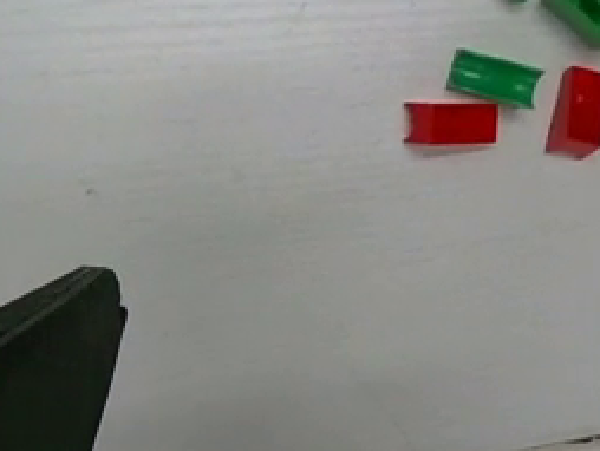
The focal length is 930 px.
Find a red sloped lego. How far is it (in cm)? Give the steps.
Location: (577, 131)
Opposite edges: (573, 154), (590, 68)
Apparent size = sqrt((590 - 573)^2 + (154 - 68)^2) = 88 px
Physical size ≈ 3.5 cm
Distance from the camera = focal length * physical size / apparent size = 930 * 3.5 / 88 = 37.0 cm
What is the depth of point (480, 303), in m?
0.38
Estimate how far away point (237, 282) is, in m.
0.36
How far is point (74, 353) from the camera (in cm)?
13.2
